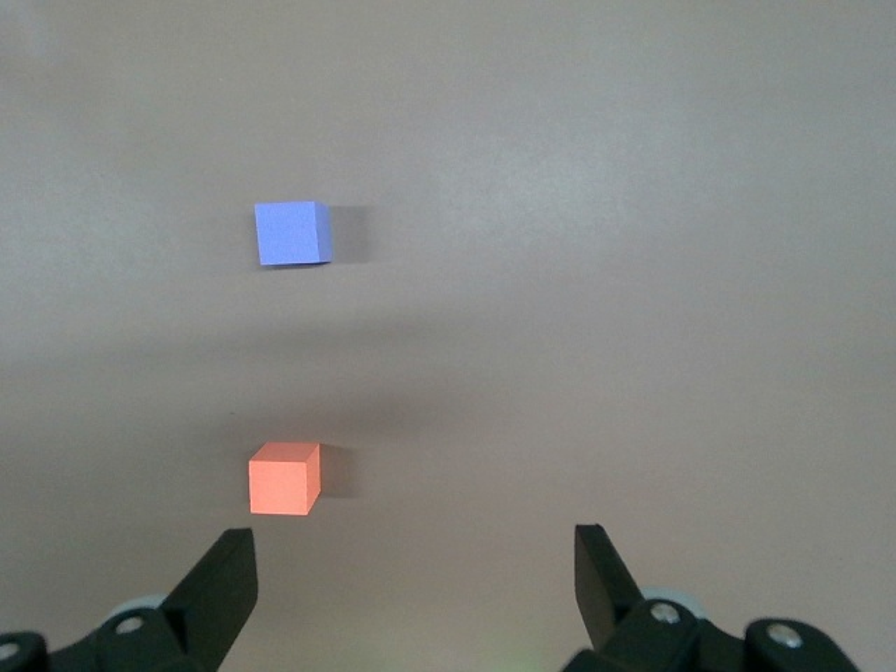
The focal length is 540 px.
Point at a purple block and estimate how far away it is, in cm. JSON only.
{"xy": [293, 233], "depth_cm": 52.9}
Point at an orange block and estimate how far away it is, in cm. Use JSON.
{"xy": [284, 476], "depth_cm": 57.2}
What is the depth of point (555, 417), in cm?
61.7
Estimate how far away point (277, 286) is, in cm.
59.6
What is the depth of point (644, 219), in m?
0.577
